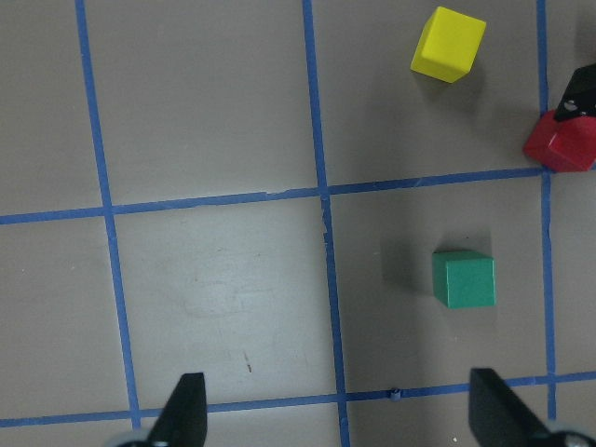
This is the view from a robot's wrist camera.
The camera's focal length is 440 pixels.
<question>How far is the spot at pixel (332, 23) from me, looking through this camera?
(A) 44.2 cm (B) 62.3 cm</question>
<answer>(A)</answer>
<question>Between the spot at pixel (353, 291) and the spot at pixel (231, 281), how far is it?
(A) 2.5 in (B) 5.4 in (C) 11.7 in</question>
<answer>(B)</answer>
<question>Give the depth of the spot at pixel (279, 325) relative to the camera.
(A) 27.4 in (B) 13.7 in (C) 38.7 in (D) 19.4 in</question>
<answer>(D)</answer>
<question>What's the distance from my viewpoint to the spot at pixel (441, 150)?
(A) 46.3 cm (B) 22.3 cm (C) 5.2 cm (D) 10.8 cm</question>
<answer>(A)</answer>
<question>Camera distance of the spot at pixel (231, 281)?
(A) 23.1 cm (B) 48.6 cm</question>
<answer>(B)</answer>
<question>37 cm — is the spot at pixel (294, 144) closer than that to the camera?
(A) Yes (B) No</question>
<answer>(B)</answer>
